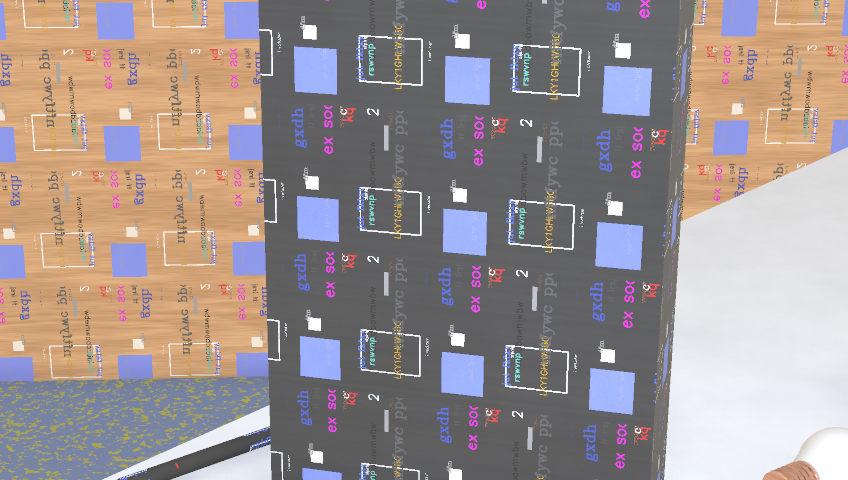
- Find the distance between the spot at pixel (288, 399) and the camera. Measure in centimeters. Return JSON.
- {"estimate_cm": 61.3}
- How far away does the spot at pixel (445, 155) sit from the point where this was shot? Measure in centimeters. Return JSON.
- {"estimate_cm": 56.4}
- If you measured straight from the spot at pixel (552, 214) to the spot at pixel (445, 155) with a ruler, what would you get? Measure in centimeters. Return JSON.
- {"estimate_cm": 4.5}
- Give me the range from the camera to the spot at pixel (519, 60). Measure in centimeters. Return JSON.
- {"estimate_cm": 54.5}
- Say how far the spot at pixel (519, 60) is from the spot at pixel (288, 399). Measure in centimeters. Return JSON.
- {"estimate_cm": 17.1}
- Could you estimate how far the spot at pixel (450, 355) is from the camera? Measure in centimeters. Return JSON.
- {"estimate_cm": 58.9}
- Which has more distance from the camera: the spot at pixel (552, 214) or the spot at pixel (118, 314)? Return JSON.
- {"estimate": "spot at pixel (118, 314)"}
